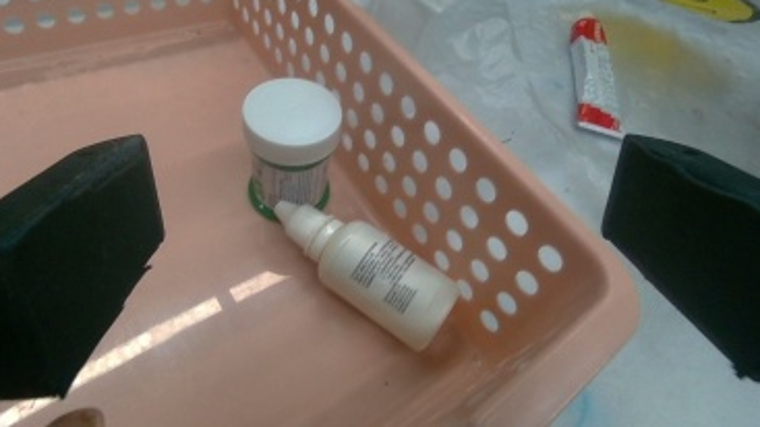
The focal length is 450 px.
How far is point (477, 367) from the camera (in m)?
0.178
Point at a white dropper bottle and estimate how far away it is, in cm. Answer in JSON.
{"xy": [377, 276], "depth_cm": 16.8}
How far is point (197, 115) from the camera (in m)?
0.246
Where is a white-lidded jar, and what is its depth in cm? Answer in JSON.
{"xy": [290, 133], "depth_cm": 17.4}
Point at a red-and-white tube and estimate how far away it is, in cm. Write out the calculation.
Pixel: (595, 75)
Edges: (575, 80), (614, 76)
Size in pixels = sqrt((614 - 575)**2 + (80 - 76)**2) = 39 px
True size ~ 2.7 cm
Depth = focal length * true size / size in pixels = 450 * 2.7 / 39 = 31.2 cm
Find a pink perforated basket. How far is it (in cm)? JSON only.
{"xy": [77, 44], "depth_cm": 26.0}
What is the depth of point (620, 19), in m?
0.386
